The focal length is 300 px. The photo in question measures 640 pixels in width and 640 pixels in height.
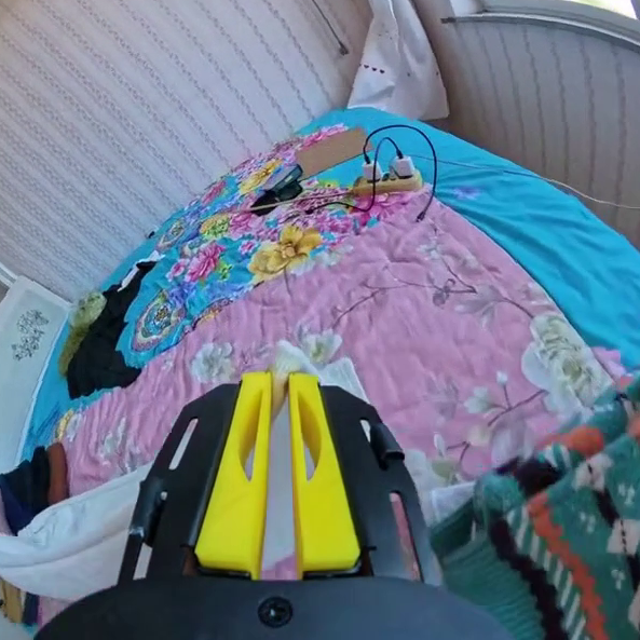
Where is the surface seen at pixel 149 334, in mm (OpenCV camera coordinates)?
(-518, 29, 831)

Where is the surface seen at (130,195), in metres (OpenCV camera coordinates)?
(-0.945, -0.687, 1.323)

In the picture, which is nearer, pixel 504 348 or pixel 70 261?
pixel 504 348

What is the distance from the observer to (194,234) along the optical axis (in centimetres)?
111.9

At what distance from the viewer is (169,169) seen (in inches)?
51.93

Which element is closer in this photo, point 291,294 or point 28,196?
point 291,294

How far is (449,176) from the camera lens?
0.646m

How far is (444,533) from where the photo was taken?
0.775 feet

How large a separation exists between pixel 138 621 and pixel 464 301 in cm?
49.3

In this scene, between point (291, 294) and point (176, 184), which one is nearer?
point (291, 294)

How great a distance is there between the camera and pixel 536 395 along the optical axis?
317mm

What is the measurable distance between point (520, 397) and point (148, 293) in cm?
115.0

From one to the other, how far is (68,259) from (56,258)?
0.265ft

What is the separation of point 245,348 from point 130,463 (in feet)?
1.257

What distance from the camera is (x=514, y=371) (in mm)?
353

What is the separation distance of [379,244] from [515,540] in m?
0.546

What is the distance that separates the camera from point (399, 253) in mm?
564

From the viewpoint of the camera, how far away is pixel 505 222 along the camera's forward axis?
0.490 m

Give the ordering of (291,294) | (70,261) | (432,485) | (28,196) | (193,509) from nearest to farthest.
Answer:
(193,509)
(432,485)
(291,294)
(28,196)
(70,261)

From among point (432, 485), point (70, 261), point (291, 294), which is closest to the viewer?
point (432, 485)

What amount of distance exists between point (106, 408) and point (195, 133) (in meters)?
1.282

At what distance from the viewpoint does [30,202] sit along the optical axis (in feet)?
3.603

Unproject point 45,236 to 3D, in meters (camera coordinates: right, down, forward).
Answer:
(-1.507, -0.556, 1.247)
